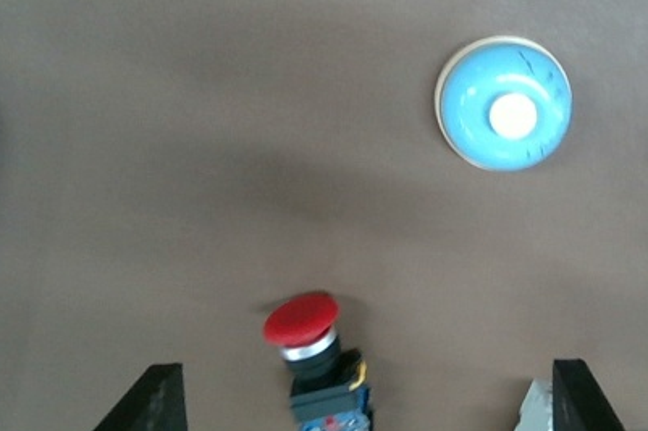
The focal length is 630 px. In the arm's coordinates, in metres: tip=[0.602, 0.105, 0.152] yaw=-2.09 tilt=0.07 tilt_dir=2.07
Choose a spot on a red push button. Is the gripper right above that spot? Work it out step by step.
Red push button: pixel (319, 376)
Where the gripper would land: (397, 206)
Error right in the picture ≈ -0.038 m
Error up in the picture ≈ -0.081 m
Picture right, in the arm's axes = (cos(yaw), sin(yaw)) = (cos(-2.09), sin(-2.09)) = (-0.496, -0.868)
Picture up, in the arm's axes = (-sin(yaw), cos(yaw)) = (0.868, -0.496)
Move = error right × picture right + error up × picture up = -0.038 × (-0.496, -0.868) + (-0.081) × (0.868, -0.496) = (-0.051, 0.073) m
Target = tip + move = (0.602, 0.105) + (-0.051, 0.073) = (0.551, 0.178) m
Length of the move = √((-0.051)² + 0.073²) = 0.089 m
Lined up (within 0.02 m)? 0.089 ≥ 0.02, so no
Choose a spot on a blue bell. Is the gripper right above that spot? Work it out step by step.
Blue bell: pixel (506, 104)
Where the gripper would land: (397, 206)
Error right in the picture ≈ 0.049 m
Error up in the picture ≈ 0.057 m
Picture right, in the arm's axes = (cos(yaw), sin(yaw)) = (cos(-2.09), sin(-2.09)) = (-0.496, -0.868)
Picture up, in the arm's axes = (-sin(yaw), cos(yaw)) = (0.868, -0.496)
Move = error right × picture right + error up × picture up = 0.049 × (-0.496, -0.868) + 0.057 × (0.868, -0.496) = (0.025, -0.071) m
Target = tip + move = (0.602, 0.105) + (0.025, -0.071) = (0.627, 0.034) m
Length of the move = √(0.025² + (-0.071)²) = 0.075 m
Lined up (within 0.02 m)? 0.075 ≥ 0.02, so no
